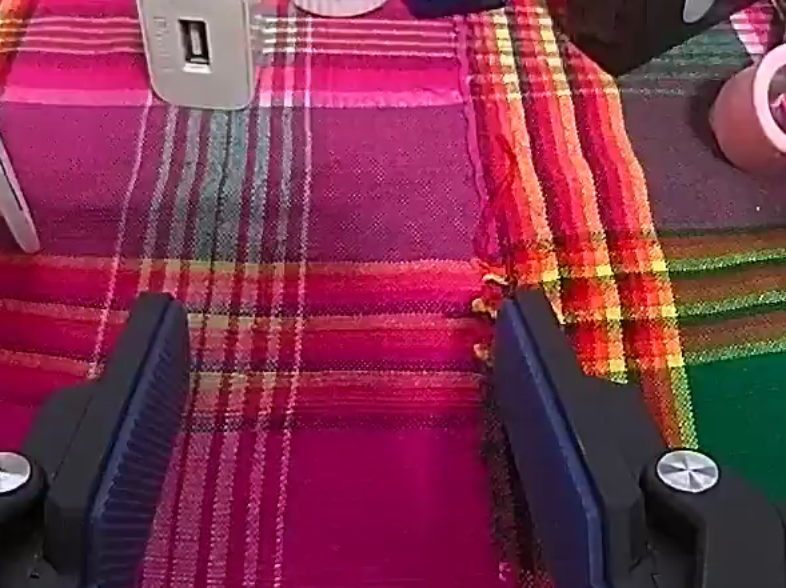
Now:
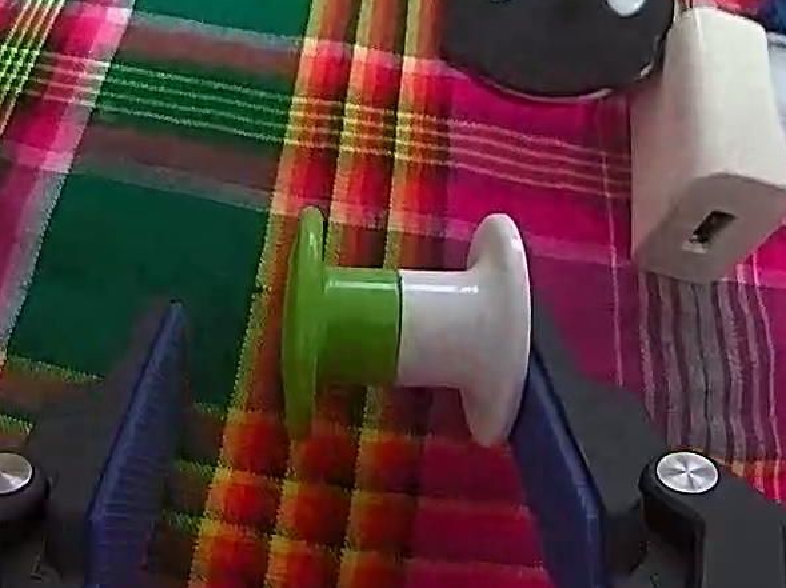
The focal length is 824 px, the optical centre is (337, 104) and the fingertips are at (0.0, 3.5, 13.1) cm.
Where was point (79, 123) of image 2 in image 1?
out of view
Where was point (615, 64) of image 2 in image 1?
out of view
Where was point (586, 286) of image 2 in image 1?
[111, 123]
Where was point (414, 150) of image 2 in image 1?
out of view
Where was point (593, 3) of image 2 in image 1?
out of view
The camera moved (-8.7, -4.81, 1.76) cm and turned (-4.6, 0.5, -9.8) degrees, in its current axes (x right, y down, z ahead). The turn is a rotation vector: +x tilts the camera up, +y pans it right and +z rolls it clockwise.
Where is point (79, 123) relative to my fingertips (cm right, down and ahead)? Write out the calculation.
Same point in image 1: out of view, so can't triangulate
Estimated depth ≈ 14.7 cm
Right of the camera ≈ -4.8 cm
Down from the camera ≈ 0.4 cm
Offset = (right, down, depth) - fingertips = (-4.8, 0.4, 14.7) - (0.0, 3.5, 13.1) = (-4.8, -3.1, 1.6) cm
If I closed now, would that point be between the fingertips? no
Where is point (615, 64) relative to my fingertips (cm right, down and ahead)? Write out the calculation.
Same point in image 1: out of view, so can't triangulate
Estimated depth ≈ 14.9 cm
Right of the camera ≈ 5.2 cm
Down from the camera ≈ -0.7 cm
Offset = (right, down, depth) - fingertips = (5.2, -0.7, 14.9) - (0.0, 3.5, 13.1) = (5.2, -4.2, 1.8) cm
If I closed now, would that point be between the fingertips? no
